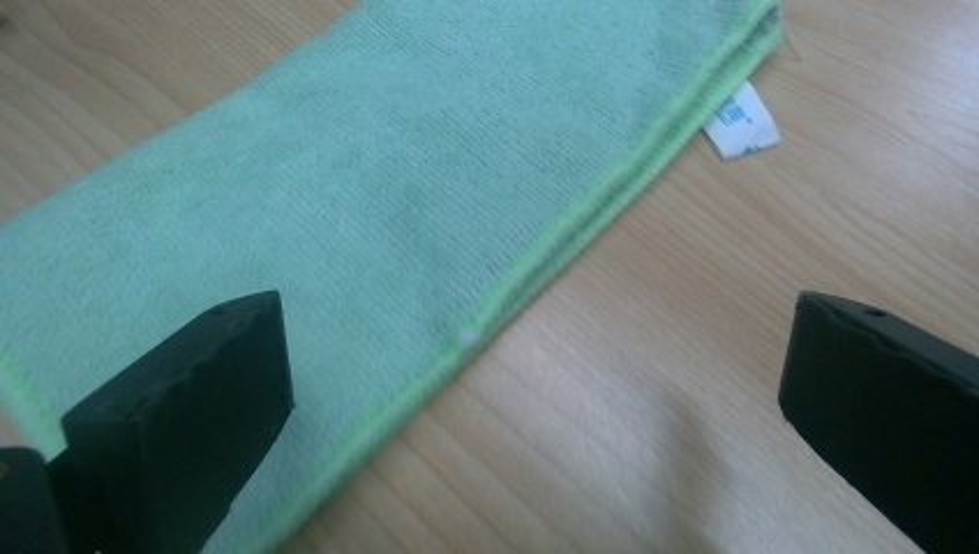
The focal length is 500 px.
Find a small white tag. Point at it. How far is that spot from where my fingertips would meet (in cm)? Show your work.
Where the fingertips would meet: at (528, 305), depth ≈ 11.2 cm
Small white tag: at (742, 130), depth ≈ 15.9 cm
Forward = object depth - fingertip depth = 15.9 - 11.2 = 4.7 cm
Right of the fingertips ≈ 7.2 cm
Down from the fingertips ≈ -5.3 cm
Straight-line distance = √(forward² + right² + down²) = √(4.7² + 7.2² + (-5.3)²) = 10.1 cm
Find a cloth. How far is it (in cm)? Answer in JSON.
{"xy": [393, 185], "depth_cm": 14.9}
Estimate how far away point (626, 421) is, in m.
0.122
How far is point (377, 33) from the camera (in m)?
0.178
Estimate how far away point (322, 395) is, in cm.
12.4
